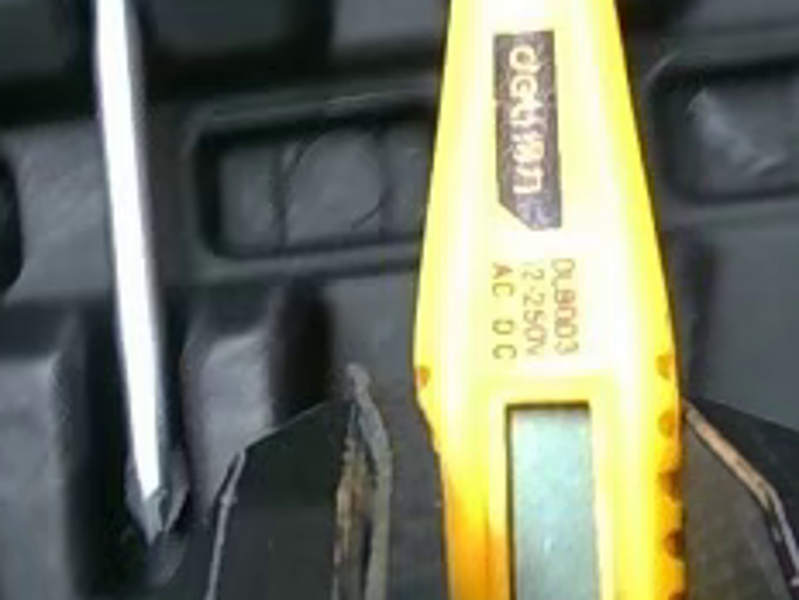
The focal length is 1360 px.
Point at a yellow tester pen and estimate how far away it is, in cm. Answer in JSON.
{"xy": [538, 132], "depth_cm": 9.8}
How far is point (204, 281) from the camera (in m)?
0.118
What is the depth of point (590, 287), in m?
0.094
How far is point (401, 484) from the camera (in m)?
0.079
